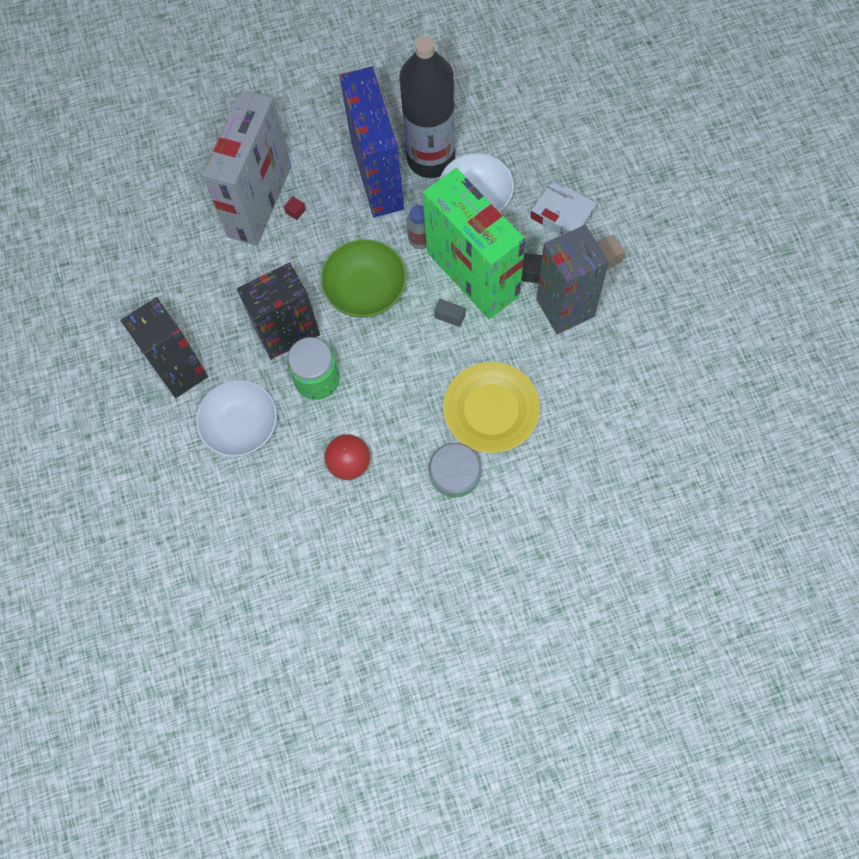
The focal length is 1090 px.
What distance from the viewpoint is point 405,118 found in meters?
1.84

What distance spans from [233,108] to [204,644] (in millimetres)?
867

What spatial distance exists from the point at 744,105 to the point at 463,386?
756 mm

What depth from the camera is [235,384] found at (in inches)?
71.68

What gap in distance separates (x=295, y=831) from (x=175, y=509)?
0.54m

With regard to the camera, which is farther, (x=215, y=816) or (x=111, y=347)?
(x=111, y=347)

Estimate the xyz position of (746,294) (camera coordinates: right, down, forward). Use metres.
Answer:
(0.545, -0.232, 1.875)

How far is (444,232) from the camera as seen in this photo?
1769 mm

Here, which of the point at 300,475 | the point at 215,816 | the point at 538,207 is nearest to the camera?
the point at 215,816

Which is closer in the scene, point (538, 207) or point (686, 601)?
point (686, 601)

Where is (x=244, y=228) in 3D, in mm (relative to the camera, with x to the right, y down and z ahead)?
(-319, -347, 1884)

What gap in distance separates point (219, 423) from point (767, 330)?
0.94 meters

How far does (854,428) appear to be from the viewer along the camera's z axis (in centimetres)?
179.0

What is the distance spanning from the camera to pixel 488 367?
1832 mm

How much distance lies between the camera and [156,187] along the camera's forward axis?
6.505 ft

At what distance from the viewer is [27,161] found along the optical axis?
2010 millimetres

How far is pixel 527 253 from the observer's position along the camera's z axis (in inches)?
73.74

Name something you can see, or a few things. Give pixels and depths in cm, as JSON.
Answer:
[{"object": "bowl", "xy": [236, 418], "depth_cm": 182.7}, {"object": "bottle", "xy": [428, 110], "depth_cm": 177.9}]
